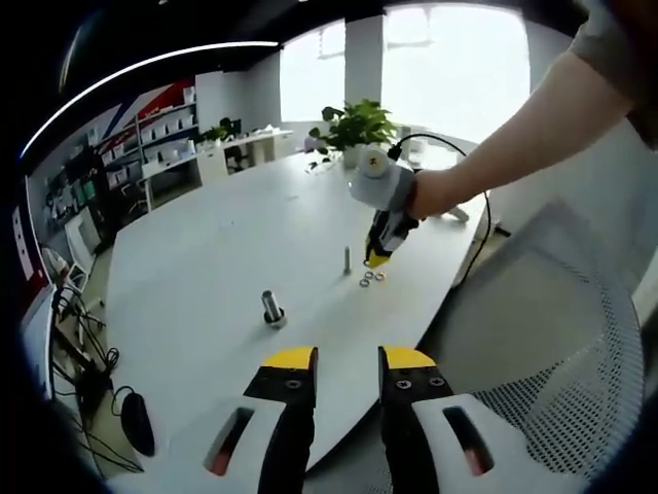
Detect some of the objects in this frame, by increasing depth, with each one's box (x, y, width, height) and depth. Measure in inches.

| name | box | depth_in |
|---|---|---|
| metal bolt | [261, 290, 21, 31] | 11.4 |
| white desk | [106, 154, 378, 313] | 15.9 |
| green potted plant | [309, 99, 87, 69] | 34.1 |
| white desk | [142, 130, 151, 82] | 96.0 |
| green potted plant | [194, 127, 33, 16] | 101.9 |

